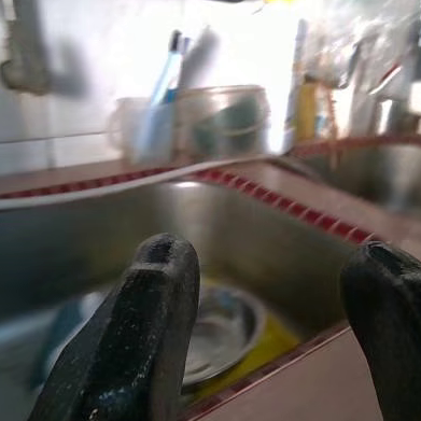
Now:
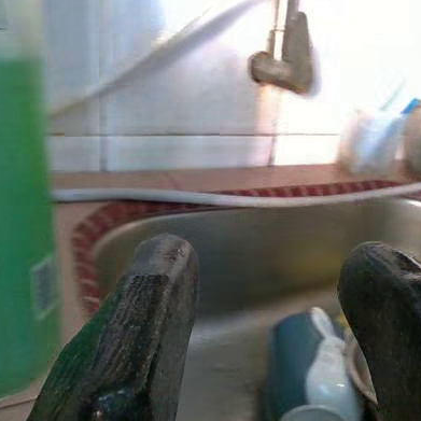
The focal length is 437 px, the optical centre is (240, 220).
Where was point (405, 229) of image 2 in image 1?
[191, 210]
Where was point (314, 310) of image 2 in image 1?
[86, 295]
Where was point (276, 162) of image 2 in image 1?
[57, 163]
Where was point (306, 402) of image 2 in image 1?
hidden
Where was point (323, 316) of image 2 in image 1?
[93, 299]
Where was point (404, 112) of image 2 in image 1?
[164, 103]
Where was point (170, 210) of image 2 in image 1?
out of view
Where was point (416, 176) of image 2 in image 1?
[193, 159]
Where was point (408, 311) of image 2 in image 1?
on the gripper
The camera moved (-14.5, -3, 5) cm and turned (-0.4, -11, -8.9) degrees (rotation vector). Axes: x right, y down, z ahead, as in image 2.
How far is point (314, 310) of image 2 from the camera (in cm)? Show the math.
Match in image 1: (86, 295)
Lens distortion: small
With the camera's turn undone = (86, 295) rotated by (0.4, 11, 8.9) degrees = (166, 271)
Parallax in x = 166 - 314 = -148 px
Pixels from centre = 166 - 240 = -74 px
Depth = (focal length × move right - pixels from centre × move ahead) / parallax = (437 × (-14.5) - (-74) × 5) / (-148) = (-6336.5 - (-370)) / (-148) = -5966.5 / (-148) = 40.3 cm
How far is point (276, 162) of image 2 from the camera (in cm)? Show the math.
Match in image 1: (57, 163)
Lens distortion: small
With the camera's turn undone = (57, 163) rotated by (0.4, 11, 8.9) degrees = (159, 143)
Parallax in x = 159 - 276 = -117 px
Pixels from centre = 159 - 240 = -81 px
Depth = (focal length × move right - pixels from centre × move ahead) / parallax = (437 × (-14.5) - (-81) × 5) / (-117) = (-6336.5 - (-405)) / (-117) = -5931.5 / (-117) = 50.7 cm
